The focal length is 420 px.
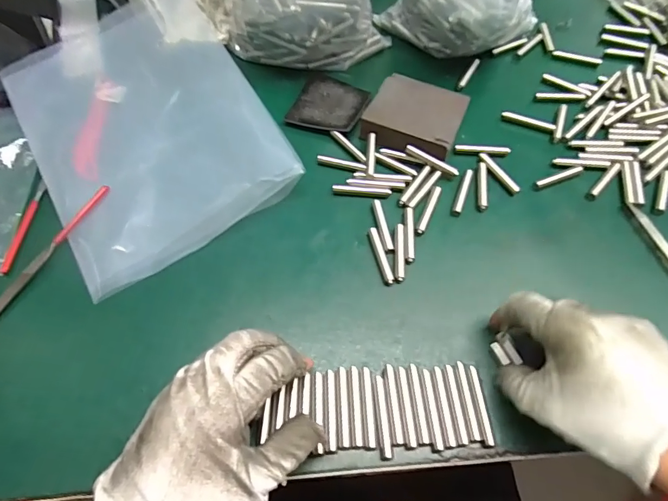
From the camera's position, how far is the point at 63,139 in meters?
0.383

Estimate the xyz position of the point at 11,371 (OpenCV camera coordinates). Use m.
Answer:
(-0.218, 0.081, 0.285)

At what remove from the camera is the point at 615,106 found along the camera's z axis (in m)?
0.402

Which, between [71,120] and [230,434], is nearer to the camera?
[230,434]

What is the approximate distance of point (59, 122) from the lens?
0.391 meters

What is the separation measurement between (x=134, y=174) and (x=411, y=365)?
263mm

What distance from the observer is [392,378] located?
0.277 meters

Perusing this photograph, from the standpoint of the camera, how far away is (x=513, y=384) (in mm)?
251

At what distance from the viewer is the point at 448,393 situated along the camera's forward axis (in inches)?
10.68

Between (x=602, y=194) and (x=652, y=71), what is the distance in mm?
193

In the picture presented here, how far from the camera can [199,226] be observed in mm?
319

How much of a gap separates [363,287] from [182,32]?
31.7 centimetres

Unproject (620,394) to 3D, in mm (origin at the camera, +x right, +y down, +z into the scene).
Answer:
(136, 69, 201)

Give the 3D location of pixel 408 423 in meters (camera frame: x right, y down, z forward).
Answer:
(0.046, 0.107, 0.261)

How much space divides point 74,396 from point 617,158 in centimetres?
47.4

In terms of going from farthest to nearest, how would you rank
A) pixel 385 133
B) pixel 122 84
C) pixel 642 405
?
pixel 122 84
pixel 385 133
pixel 642 405

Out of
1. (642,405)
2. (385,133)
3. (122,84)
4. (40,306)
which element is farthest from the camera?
(122,84)

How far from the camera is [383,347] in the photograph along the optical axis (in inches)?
11.50

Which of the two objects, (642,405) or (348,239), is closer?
(642,405)

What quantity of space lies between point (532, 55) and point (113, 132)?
0.435 metres

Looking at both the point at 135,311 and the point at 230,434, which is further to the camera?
the point at 135,311

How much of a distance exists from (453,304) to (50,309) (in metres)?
0.289

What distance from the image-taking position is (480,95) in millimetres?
421
